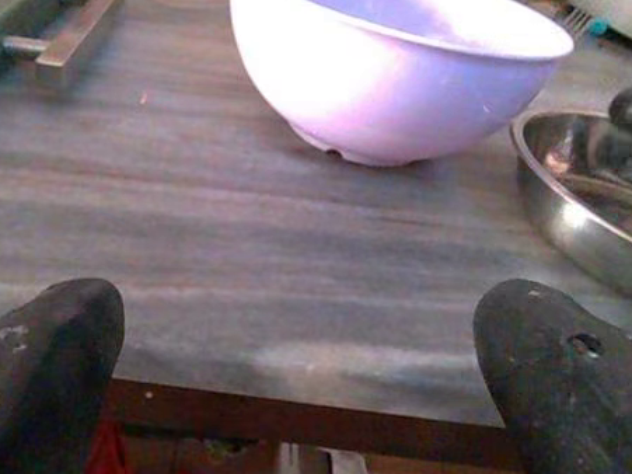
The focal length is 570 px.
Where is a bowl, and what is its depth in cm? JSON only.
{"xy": [400, 56], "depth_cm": 18.1}
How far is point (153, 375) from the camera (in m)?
0.148
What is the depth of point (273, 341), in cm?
15.3
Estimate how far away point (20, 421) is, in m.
0.064
